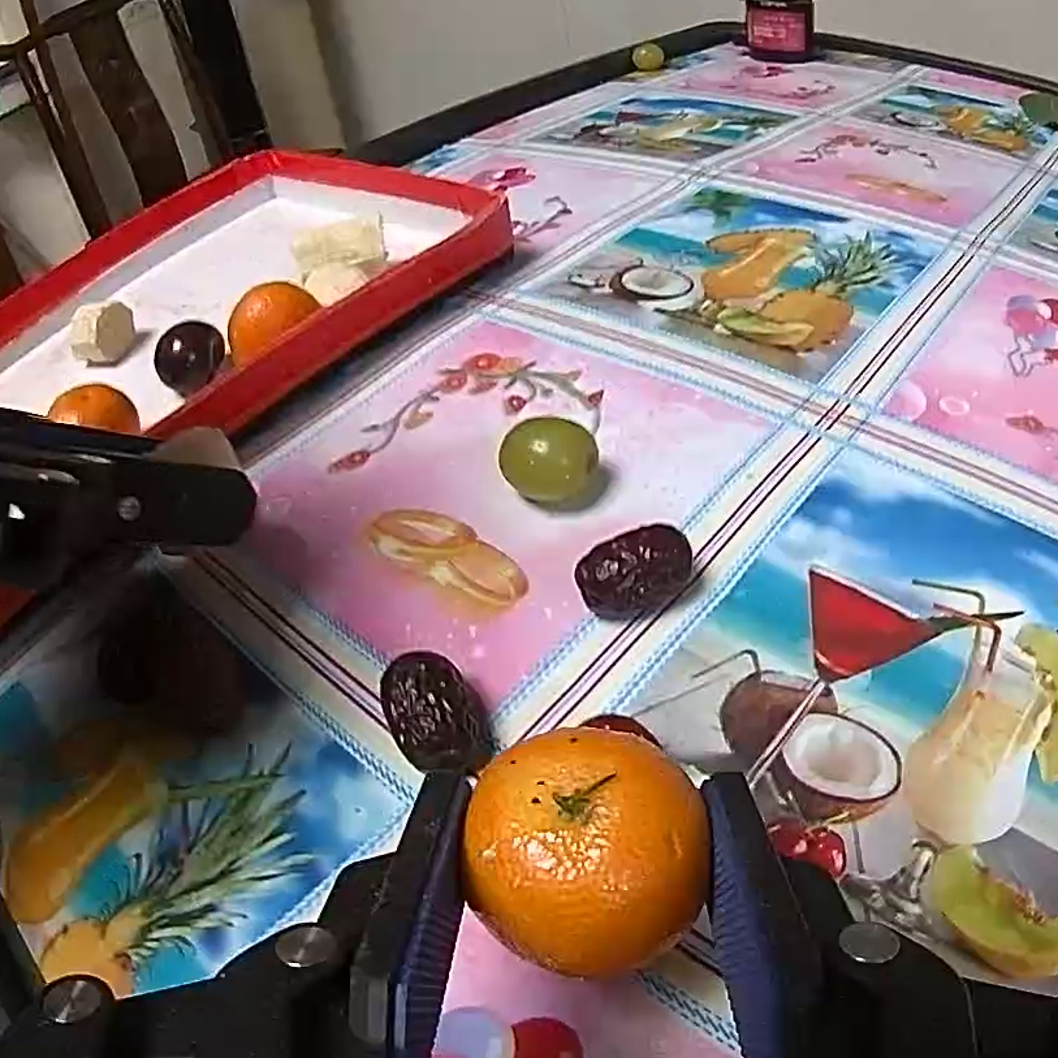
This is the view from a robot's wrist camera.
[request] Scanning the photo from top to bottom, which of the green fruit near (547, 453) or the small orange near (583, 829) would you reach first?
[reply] The green fruit.
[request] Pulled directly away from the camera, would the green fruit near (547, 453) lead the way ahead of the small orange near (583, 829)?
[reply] Yes.
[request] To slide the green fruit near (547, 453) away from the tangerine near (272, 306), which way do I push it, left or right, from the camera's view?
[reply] Right.
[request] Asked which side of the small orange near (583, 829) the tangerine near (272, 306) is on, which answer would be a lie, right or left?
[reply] Right.
